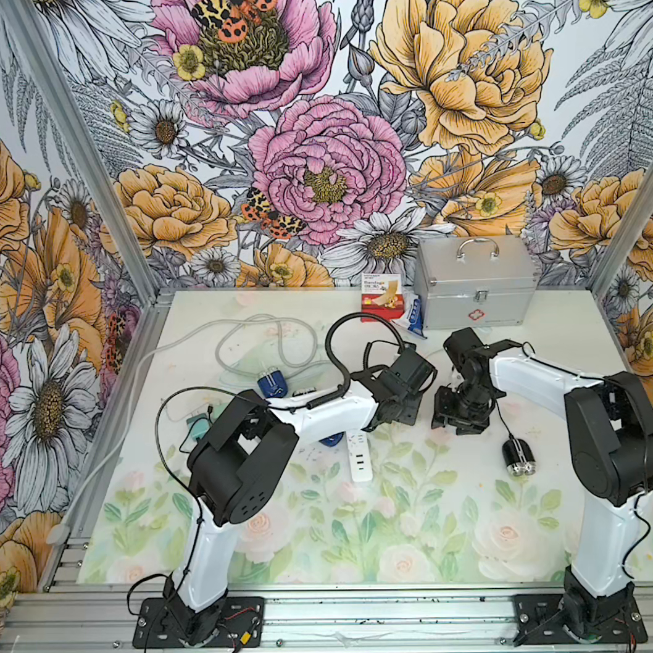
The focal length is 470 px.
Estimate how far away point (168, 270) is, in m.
1.229
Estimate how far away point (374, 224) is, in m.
1.117
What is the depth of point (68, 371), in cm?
93.0
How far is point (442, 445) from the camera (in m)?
0.962
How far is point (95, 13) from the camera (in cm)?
78.8
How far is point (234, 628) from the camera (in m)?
0.743
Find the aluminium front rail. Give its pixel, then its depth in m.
(290, 619), 0.770 m
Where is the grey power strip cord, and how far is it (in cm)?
(192, 336), 114.3 cm
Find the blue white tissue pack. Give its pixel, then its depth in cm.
(411, 320), 112.1 cm
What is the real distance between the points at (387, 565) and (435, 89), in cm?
87.3
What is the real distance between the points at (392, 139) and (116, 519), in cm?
90.7
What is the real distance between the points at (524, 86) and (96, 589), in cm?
118.6
